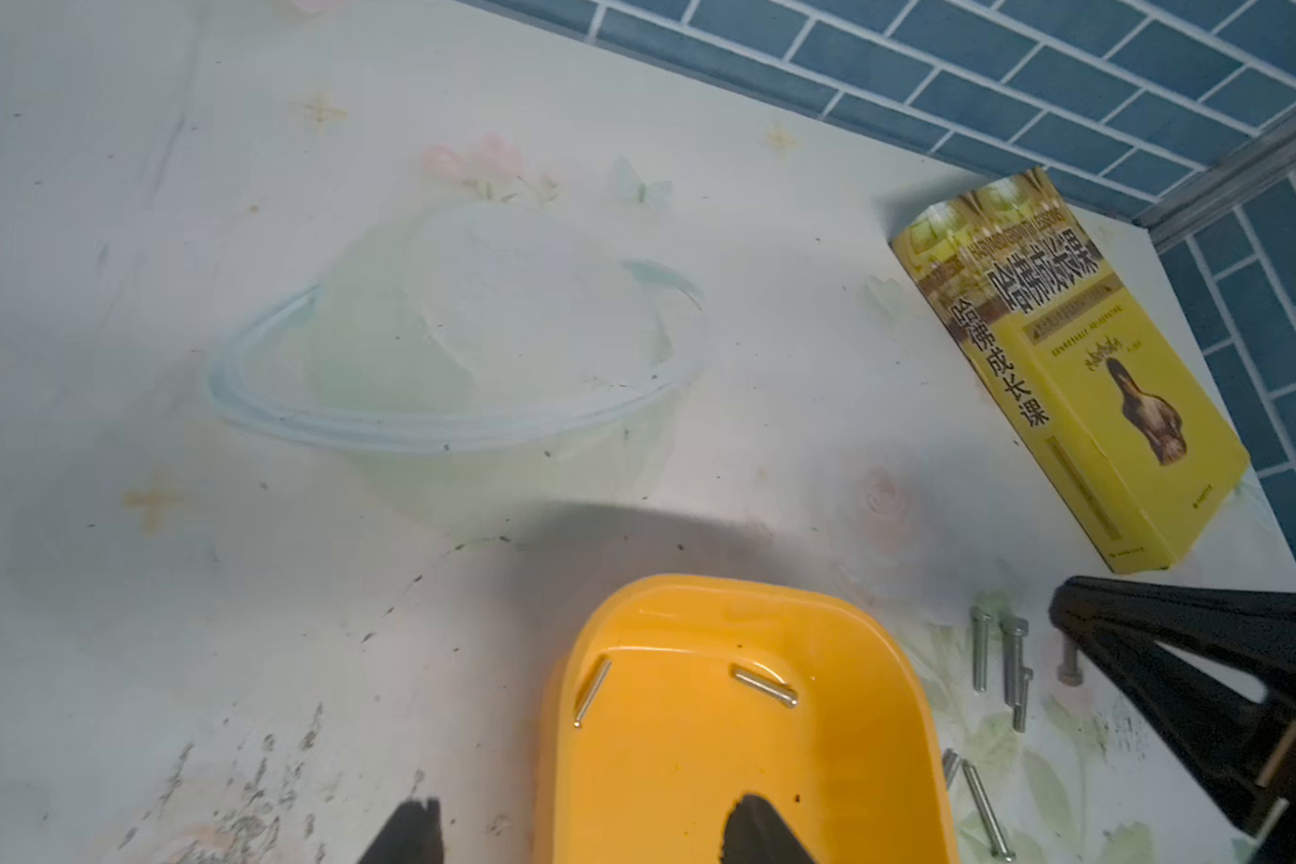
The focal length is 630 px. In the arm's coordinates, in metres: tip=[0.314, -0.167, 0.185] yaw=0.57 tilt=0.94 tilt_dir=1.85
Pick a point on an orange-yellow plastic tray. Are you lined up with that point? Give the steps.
Orange-yellow plastic tray: pixel (685, 740)
Spot straight below the gripper: (416, 770)
Offset right in the image ≈ 0.121 m
Offset up in the image ≈ 0.009 m
Image right, in the arm's axes = (cos(yaw), sin(yaw)) = (cos(0.57), sin(0.57)) = (0.842, 0.540)
Image up, in the arm's axes = (-sin(yaw), cos(yaw)) = (-0.540, 0.842)
Move = offset right × image right + offset up × image up = 0.121 × (0.842, 0.540) + 0.009 × (-0.540, 0.842) = (0.097, 0.073) m
Goal = tip + move = (0.314, -0.167) + (0.097, 0.073) = (0.411, -0.094) m
Length of the move = √(0.097² + 0.073²) = 0.121 m
Lined up (within 0.02 m)? 0.121 ≥ 0.02, so no
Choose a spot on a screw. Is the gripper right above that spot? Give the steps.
Screw: pixel (983, 619)
Spot straight below the gripper: (416, 770)
Offset right in the image ≈ 0.332 m
Offset up in the image ≈ 0.072 m
Image right, in the arm's axes = (cos(yaw), sin(yaw)) = (cos(0.57), sin(0.57)) = (0.842, 0.540)
Image up, in the arm's axes = (-sin(yaw), cos(yaw)) = (-0.540, 0.842)
Move = offset right × image right + offset up × image up = 0.332 × (0.842, 0.540) + 0.072 × (-0.540, 0.842) = (0.241, 0.240) m
Goal = tip + move = (0.314, -0.167) + (0.241, 0.240) = (0.555, 0.073) m
Length of the move = √(0.241² + 0.240²) = 0.340 m
Lined up (within 0.02 m)? 0.340 ≥ 0.02, so no
